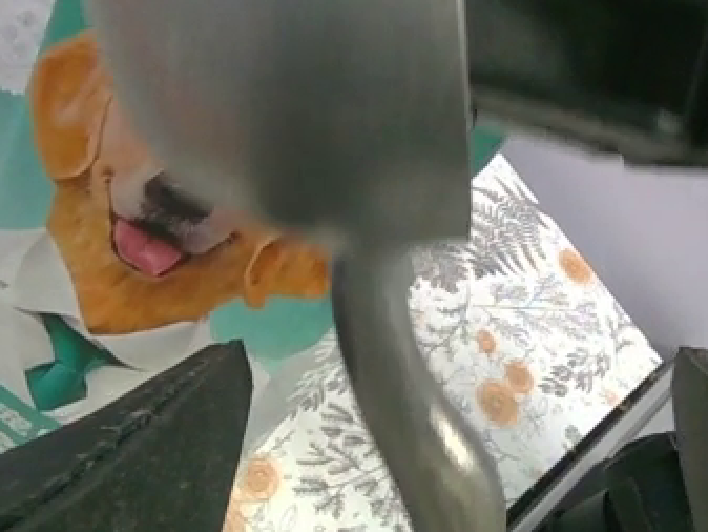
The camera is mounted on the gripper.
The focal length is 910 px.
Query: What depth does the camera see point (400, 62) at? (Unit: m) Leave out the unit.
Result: 0.086
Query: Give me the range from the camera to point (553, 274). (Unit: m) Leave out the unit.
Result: 0.834
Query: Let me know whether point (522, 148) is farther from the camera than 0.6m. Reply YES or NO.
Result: YES
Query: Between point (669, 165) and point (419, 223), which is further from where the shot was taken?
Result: point (669, 165)
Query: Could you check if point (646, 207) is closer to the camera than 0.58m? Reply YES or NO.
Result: NO
